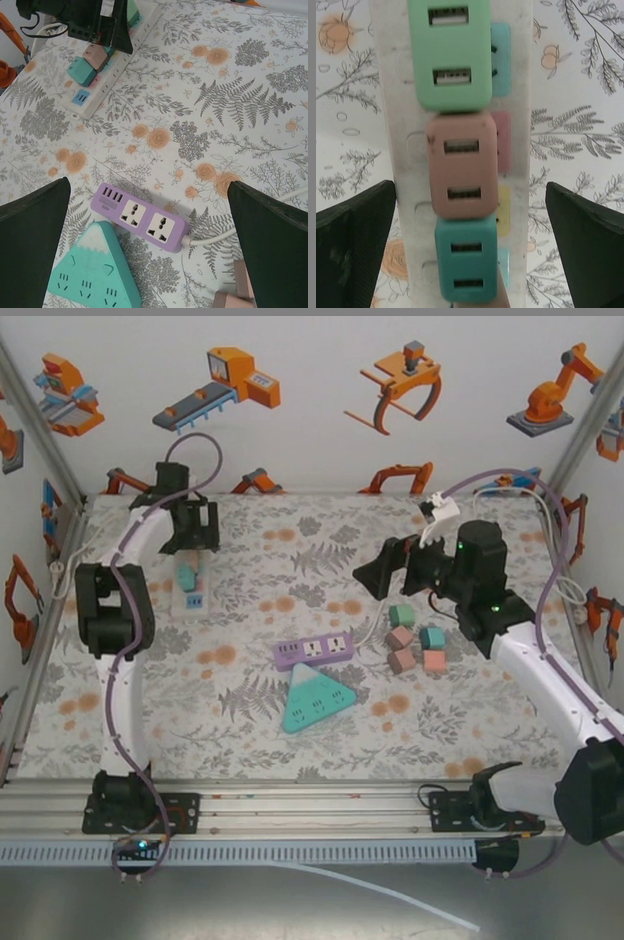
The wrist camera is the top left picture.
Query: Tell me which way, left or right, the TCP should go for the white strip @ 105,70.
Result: It's left for the white strip @ 105,70.
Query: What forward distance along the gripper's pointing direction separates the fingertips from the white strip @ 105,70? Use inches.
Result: 15.4 in more.
